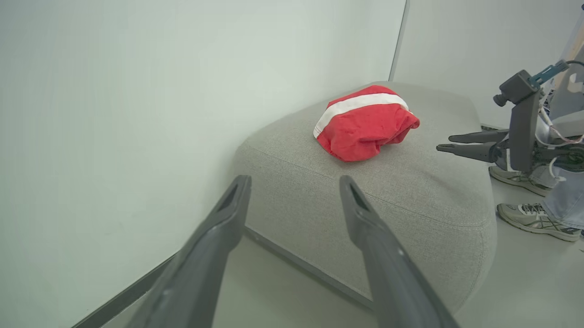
lens-to-seat near x=410, y=192 distance - 0.37 m.
depth of the spot at pixel x=381, y=96 - 0.42 m.
depth reading for the clothing near x=365, y=122 - 0.40 m.
straight-line distance the seat near x=410, y=192 to the clothing near x=365, y=122 - 0.14 m.
the spot at pixel x=414, y=292 distance from lens - 0.06 m.
